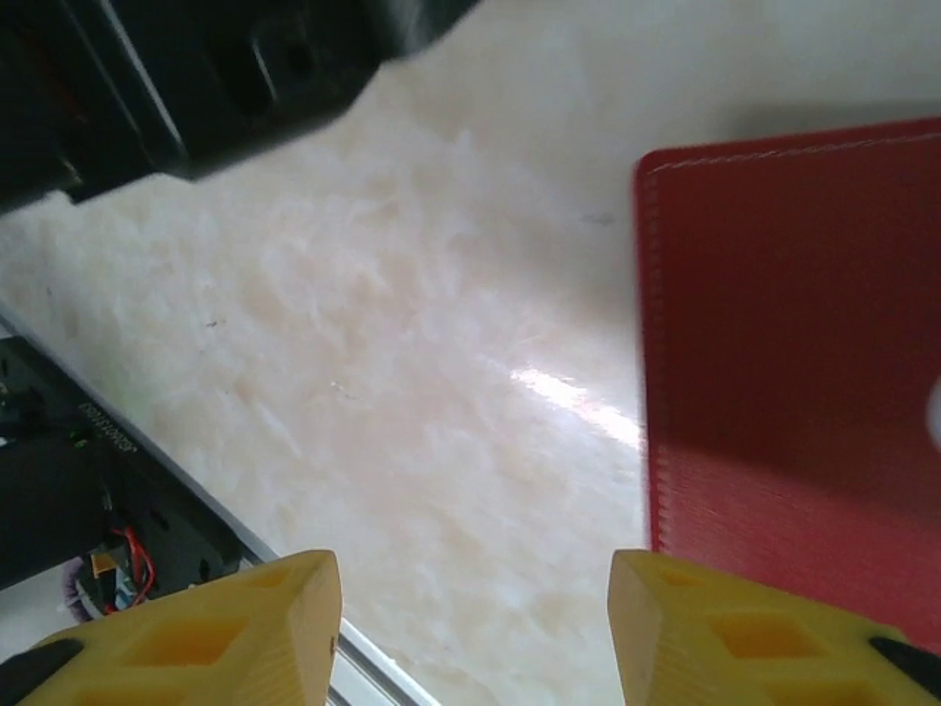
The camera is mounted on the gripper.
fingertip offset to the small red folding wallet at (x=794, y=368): Right by 62 mm, then up by 22 mm, then forward by 31 mm.
